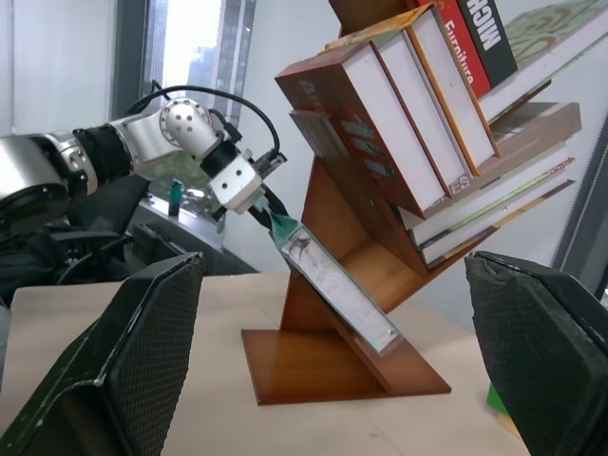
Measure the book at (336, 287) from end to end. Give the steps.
True size: about 19.0 cm
Opposite edges: (270, 215), (391, 348)
Size in the image = sqrt((391 - 270)^2 + (348 - 215)^2) = 180 px
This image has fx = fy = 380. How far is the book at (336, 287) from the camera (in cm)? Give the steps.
Depth = focal length * true size / size in the image = 380 * 19.0 / 180 = 40.1 cm
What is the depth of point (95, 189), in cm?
37.4
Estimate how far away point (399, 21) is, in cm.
29.5
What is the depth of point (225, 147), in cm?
41.9
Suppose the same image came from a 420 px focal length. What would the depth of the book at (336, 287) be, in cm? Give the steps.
Depth = focal length * true size / size in the image = 420 * 19.0 / 180 = 44.3 cm
